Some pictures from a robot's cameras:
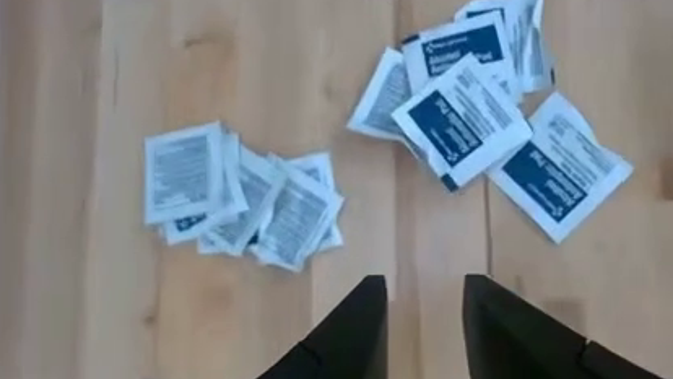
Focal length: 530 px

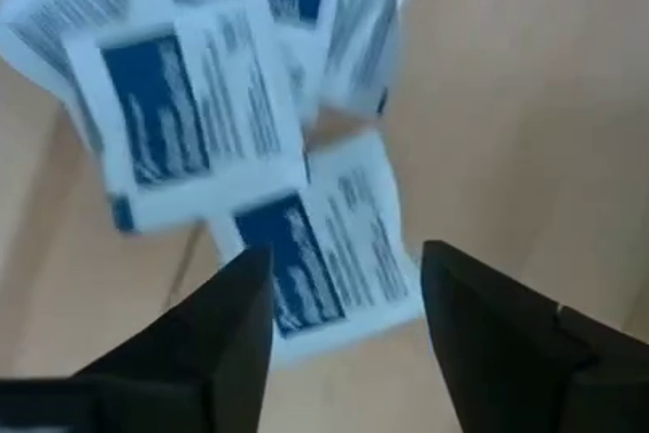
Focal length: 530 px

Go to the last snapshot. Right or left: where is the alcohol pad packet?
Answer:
left
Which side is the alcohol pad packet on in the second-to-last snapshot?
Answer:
right
